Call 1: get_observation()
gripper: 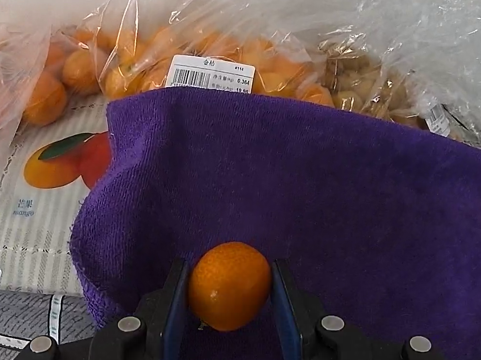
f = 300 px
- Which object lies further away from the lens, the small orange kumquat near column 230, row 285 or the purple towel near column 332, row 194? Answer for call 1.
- Of the two, the small orange kumquat near column 230, row 285 and the purple towel near column 332, row 194, the farther is the purple towel.
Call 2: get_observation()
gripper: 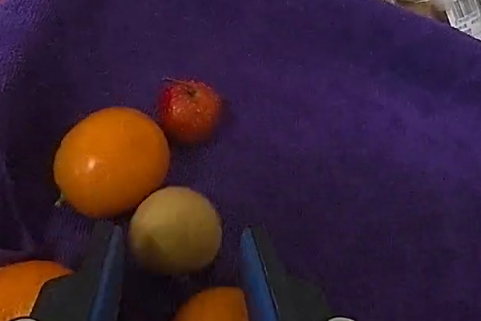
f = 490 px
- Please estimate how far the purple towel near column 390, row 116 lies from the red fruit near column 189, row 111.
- The real-world distance between the purple towel near column 390, row 116 and the red fruit near column 189, row 111 is approximately 0.101 metres.
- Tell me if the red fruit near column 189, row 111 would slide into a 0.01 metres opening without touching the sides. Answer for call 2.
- No
